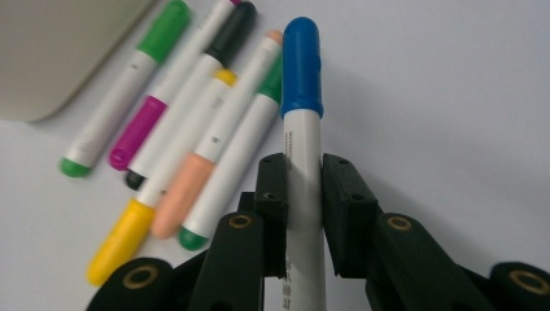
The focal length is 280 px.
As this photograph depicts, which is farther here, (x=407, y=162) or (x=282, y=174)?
(x=407, y=162)

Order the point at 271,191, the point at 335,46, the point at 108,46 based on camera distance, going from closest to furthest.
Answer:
1. the point at 271,191
2. the point at 335,46
3. the point at 108,46

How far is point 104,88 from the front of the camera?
198 millimetres

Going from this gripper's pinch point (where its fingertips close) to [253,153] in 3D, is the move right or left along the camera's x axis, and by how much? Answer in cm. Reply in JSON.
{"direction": "left", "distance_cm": 2.0}

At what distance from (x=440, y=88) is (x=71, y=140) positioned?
9.15 inches

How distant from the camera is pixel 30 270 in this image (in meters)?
0.17

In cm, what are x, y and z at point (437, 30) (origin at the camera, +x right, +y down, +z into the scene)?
(9.5, -7.3, 16.3)

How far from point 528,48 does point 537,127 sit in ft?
0.15

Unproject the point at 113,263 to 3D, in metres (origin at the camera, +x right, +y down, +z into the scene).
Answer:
(-0.083, 0.056, 0.145)

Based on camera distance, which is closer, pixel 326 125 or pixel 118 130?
pixel 326 125

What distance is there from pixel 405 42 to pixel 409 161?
2.89 inches

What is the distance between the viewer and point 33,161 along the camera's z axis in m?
0.19

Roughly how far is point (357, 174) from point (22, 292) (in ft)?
0.66

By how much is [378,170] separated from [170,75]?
0.437 feet

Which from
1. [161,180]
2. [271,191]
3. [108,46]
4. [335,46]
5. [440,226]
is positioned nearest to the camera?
[271,191]

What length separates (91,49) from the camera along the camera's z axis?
0.19 metres

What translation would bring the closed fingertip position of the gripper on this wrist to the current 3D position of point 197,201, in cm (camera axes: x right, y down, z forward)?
(-4.9, 1.7, 3.4)

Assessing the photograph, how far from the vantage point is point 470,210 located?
0.433ft

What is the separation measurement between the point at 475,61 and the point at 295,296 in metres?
0.16

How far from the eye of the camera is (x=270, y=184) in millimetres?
81

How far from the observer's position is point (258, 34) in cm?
18.7

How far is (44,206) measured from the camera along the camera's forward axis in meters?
0.18

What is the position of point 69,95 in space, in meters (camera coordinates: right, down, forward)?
(-0.140, -0.041, 0.191)

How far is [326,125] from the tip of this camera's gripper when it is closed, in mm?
56

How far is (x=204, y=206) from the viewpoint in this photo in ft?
0.47

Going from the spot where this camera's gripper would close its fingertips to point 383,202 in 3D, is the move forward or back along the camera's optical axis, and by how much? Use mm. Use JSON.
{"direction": "forward", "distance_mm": 28}

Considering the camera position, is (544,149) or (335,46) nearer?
(544,149)
